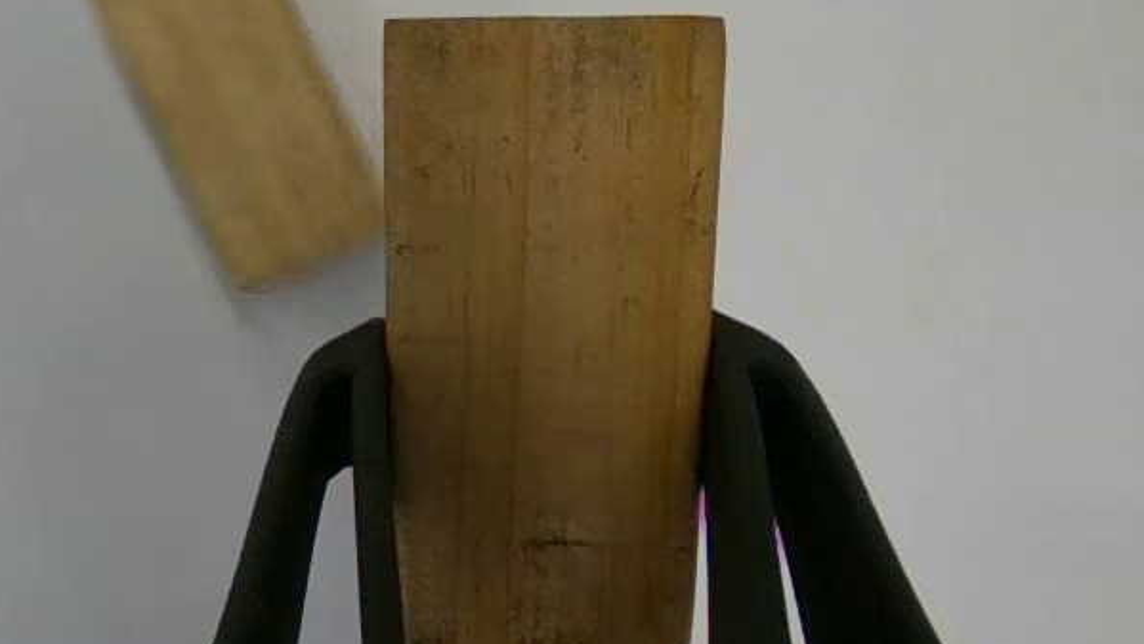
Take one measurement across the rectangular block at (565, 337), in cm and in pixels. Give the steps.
True size ≈ 3.3 cm
Edge pixels: (386, 337), (711, 337)
Size in the image = 711 - 386 = 325 px
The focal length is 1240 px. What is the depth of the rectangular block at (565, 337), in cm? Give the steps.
Distance from the camera = focal length · true size / size in the image = 1240 · 3.3 / 325 = 12.6 cm
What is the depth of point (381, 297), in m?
0.254
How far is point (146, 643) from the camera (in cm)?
25.5
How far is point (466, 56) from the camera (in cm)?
11.7
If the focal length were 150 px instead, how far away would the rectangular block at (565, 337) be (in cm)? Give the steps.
Distance from the camera = focal length · true size / size in the image = 150 · 3.3 / 325 = 1.5 cm
